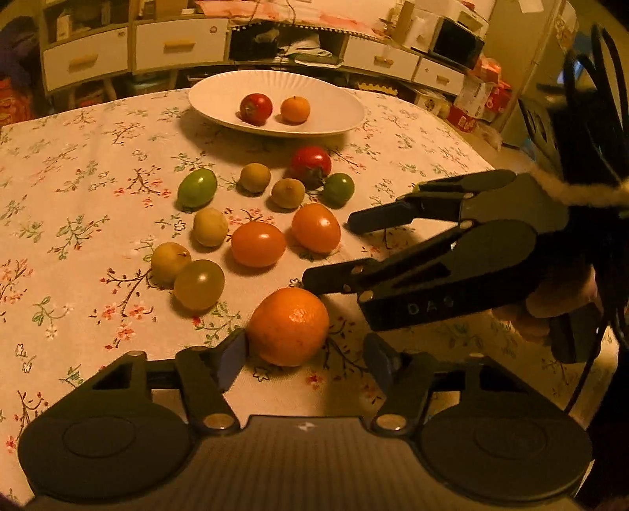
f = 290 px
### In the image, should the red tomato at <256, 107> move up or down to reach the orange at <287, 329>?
down

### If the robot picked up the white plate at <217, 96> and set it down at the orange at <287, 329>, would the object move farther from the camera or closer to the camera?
closer

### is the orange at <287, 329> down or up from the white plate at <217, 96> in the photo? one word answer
down

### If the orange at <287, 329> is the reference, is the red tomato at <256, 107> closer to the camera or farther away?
farther

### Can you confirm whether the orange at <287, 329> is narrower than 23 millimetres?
No

